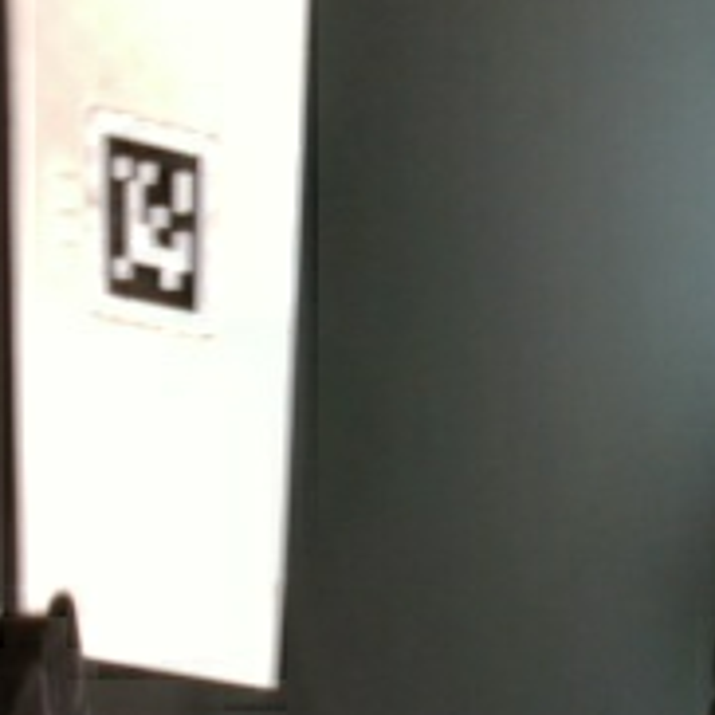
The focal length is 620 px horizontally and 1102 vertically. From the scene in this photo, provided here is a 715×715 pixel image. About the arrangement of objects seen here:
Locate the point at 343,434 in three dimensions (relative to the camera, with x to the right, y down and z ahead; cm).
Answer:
(-0.4, 1.2, 17.3)

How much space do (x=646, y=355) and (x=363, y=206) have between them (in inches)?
3.22

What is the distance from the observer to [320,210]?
0.163 metres

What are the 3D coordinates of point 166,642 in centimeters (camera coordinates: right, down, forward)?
(-4.5, 3.8, 15.0)

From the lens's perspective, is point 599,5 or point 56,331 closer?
point 56,331

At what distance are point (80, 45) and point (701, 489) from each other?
0.173 metres

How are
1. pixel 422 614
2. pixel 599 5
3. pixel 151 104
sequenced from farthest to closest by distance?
pixel 422 614 → pixel 599 5 → pixel 151 104

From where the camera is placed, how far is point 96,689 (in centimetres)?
18.4

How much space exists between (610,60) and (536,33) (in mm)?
20

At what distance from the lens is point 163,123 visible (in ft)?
0.426

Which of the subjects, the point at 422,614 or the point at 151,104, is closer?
the point at 151,104

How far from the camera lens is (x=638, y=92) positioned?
161 mm

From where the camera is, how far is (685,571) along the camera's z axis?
18.3cm

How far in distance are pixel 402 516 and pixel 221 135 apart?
0.082m

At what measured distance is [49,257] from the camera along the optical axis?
0.438ft

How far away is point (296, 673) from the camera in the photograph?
185mm

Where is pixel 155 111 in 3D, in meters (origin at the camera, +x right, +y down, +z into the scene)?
(-0.042, -0.029, 0.129)

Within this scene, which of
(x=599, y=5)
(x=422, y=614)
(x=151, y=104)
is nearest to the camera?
(x=151, y=104)

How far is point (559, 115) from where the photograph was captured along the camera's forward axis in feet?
0.528

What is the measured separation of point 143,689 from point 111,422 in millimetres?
65

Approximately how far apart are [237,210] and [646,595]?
0.440 feet

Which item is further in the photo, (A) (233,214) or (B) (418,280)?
(B) (418,280)

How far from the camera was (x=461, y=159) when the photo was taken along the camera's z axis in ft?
0.532
